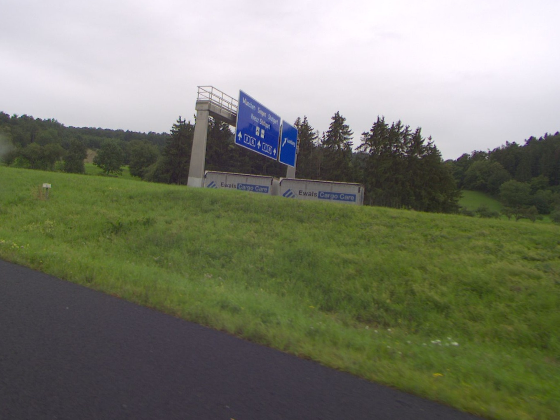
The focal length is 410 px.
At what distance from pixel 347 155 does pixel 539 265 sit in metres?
71.3

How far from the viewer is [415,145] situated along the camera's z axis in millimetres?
79701

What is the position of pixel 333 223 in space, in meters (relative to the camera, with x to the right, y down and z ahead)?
(1.66, 0.40, 13.06)

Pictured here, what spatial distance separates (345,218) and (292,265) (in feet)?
15.7

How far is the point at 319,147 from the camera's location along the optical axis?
79.6 metres

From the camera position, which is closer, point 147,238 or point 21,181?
point 147,238

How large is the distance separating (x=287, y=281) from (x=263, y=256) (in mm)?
1290

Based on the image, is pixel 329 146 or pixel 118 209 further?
pixel 329 146

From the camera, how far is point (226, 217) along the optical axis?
1354cm

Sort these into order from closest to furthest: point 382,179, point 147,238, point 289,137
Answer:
1. point 147,238
2. point 289,137
3. point 382,179

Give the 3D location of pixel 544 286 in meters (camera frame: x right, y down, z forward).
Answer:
(4.87, 1.35, 8.11)

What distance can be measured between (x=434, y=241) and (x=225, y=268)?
19.9ft

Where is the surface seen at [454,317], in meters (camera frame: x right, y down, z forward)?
(2.97, 1.79, 7.37)

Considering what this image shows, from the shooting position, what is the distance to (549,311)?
736cm

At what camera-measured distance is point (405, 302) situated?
786cm

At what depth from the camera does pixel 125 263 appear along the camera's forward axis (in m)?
7.97

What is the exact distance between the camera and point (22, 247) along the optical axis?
318 inches

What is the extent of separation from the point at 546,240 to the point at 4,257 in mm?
13178

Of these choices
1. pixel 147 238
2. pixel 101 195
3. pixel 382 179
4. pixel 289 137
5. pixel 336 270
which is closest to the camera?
pixel 336 270

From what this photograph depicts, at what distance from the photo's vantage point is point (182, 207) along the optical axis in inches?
574

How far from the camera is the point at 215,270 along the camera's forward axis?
28.8ft

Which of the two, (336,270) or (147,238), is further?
(147,238)

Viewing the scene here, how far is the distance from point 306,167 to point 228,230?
67173 millimetres
